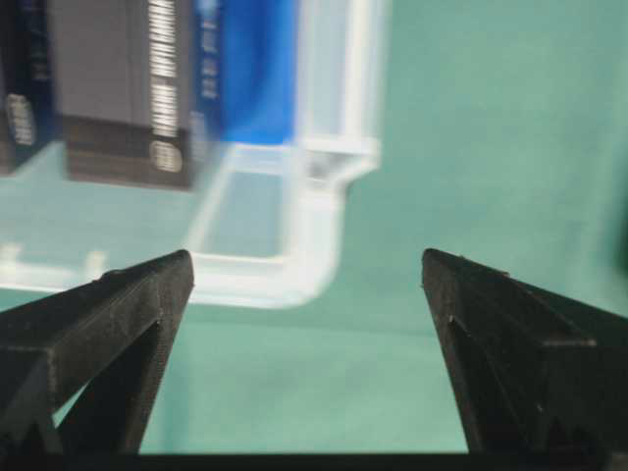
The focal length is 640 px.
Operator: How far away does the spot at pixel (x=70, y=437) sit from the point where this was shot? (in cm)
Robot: 11.8 cm
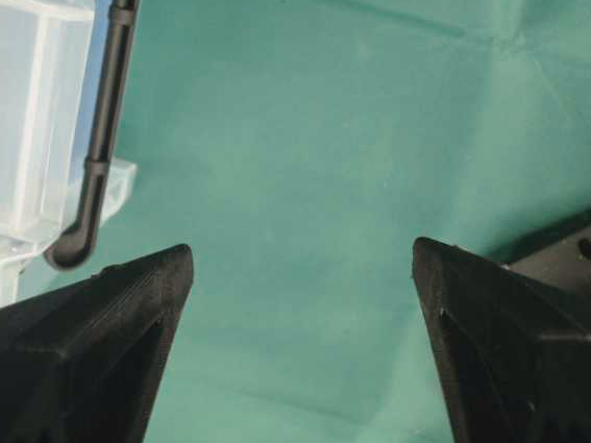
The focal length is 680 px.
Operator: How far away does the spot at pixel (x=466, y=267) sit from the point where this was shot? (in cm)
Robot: 12.7 cm
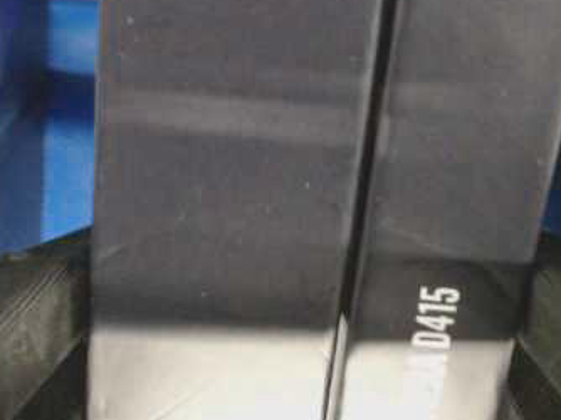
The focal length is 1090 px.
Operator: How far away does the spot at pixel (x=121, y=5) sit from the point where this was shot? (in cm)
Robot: 10.4 cm
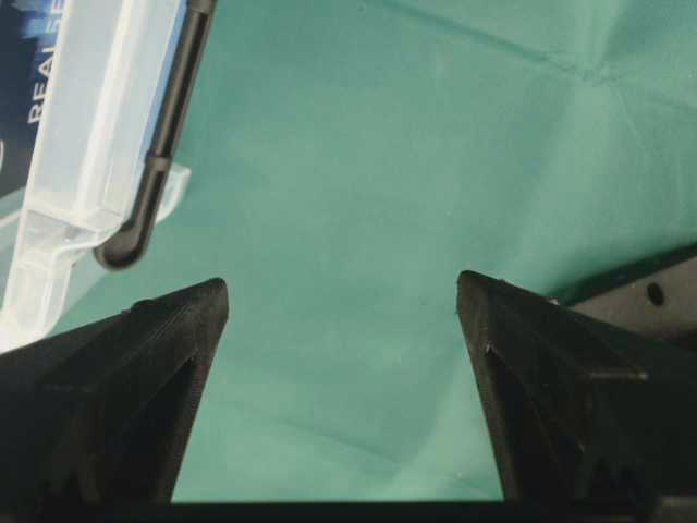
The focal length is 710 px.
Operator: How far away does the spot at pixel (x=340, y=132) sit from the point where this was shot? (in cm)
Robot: 30.4 cm
